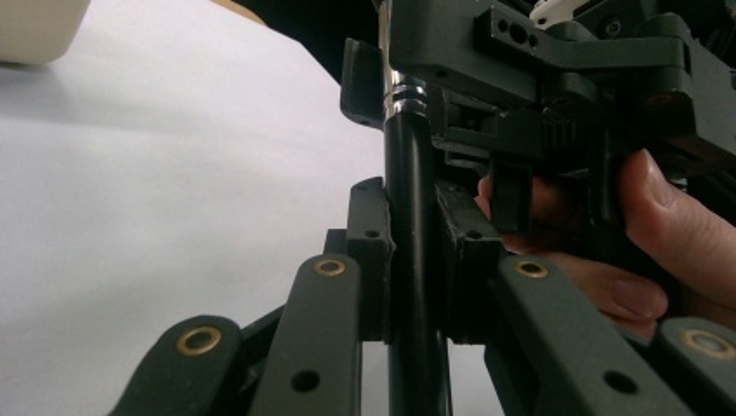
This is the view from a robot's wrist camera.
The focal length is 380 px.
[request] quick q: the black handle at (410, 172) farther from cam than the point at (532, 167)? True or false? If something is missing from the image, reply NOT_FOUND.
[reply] false
